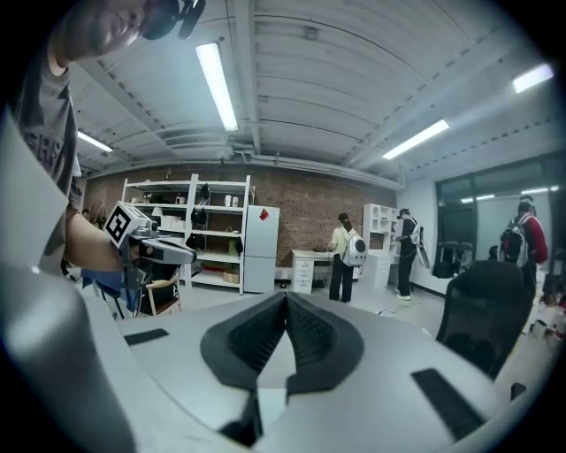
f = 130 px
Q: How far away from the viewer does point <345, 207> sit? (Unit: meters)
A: 2.991 m.
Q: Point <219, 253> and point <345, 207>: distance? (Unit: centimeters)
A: That's roughly 289.0 cm.
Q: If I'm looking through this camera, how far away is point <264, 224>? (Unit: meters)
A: 2.159 m.
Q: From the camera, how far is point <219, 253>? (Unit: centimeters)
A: Depth: 234.1 cm.
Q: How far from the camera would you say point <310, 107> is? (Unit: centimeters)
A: The depth is 150.0 cm.
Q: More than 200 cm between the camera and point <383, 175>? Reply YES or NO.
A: YES
